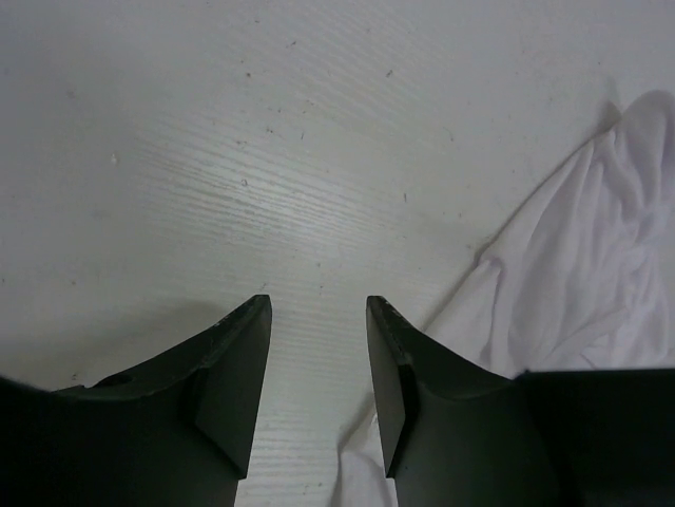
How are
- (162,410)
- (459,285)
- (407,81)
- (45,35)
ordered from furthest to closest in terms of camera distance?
(459,285) > (407,81) > (45,35) > (162,410)

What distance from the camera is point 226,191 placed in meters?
0.172

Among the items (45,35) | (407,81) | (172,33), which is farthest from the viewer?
(407,81)

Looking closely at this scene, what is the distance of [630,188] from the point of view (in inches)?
13.51

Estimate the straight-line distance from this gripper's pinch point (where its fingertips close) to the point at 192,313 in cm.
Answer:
5.4

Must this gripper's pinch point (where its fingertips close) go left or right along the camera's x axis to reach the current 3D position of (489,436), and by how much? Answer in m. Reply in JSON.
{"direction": "right", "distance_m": 0.023}

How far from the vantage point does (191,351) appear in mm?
94

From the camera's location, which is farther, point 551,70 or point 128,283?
point 551,70

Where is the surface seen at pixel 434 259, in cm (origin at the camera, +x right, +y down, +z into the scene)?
(6.0, 0.0, 23.5)

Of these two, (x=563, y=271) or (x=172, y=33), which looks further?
(x=563, y=271)

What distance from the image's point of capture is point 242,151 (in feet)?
0.573

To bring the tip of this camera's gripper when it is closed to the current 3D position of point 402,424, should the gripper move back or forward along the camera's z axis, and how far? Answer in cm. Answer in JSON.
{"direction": "back", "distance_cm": 6.7}

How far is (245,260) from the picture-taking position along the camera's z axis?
17.7 cm

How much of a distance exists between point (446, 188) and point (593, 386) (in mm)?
217

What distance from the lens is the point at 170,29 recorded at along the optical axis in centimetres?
15.8

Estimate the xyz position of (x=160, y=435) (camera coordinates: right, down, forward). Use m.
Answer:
(-0.025, 0.026, 0.060)

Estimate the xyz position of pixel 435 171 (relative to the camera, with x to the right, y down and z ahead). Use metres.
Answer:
(0.060, -0.050, 0.233)

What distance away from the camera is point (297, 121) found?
18.8 centimetres

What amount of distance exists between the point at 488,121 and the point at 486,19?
0.063 meters

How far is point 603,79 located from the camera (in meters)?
0.327

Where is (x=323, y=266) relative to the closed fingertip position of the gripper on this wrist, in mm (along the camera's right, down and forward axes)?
(2, -13, 48)

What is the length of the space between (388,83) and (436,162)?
5.1cm

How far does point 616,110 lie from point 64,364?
0.419 meters

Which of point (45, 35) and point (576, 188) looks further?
point (576, 188)

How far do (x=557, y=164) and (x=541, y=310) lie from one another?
10.7 cm

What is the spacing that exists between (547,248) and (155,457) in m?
0.297

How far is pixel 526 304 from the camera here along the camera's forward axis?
11.12 inches
